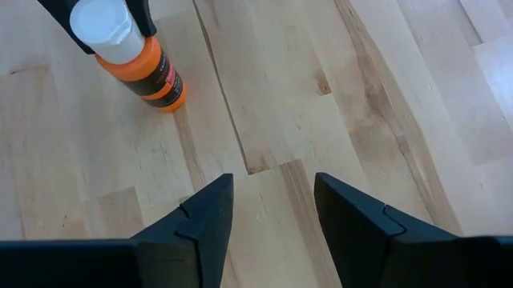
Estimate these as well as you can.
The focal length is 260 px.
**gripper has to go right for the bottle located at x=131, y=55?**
no

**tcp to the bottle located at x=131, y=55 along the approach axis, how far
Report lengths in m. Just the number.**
0.049

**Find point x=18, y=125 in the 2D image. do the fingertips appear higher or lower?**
lower

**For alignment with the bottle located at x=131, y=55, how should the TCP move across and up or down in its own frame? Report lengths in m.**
left: 0.076, up: 0.050

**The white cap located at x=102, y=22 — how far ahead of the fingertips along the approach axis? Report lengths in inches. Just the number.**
1.4

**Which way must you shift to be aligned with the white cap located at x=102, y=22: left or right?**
left

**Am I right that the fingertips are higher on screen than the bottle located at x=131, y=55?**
no

